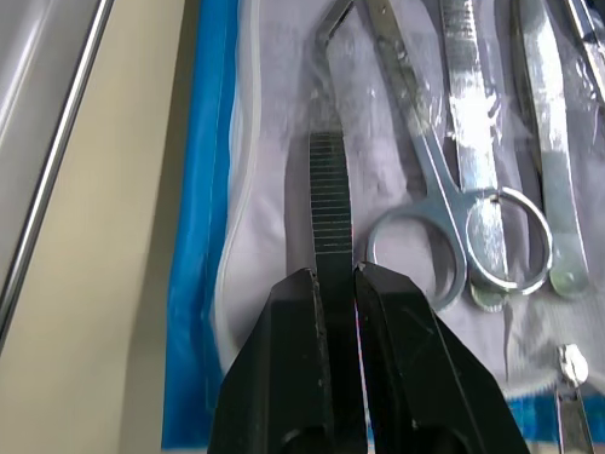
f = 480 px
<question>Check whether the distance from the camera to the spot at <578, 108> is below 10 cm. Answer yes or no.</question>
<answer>no</answer>
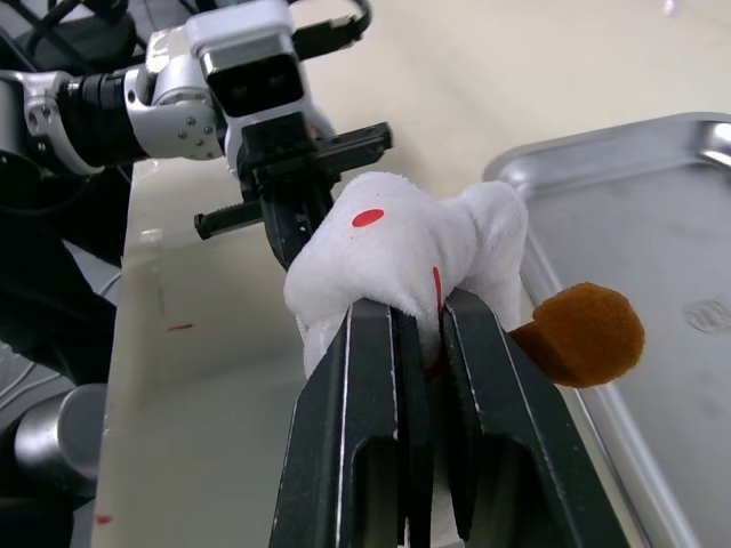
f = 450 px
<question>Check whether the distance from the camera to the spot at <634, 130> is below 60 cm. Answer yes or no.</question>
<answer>yes</answer>
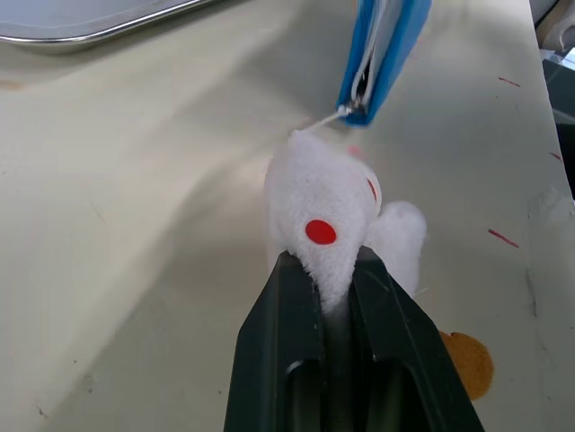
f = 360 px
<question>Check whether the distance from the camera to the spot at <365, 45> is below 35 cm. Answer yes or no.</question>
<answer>yes</answer>
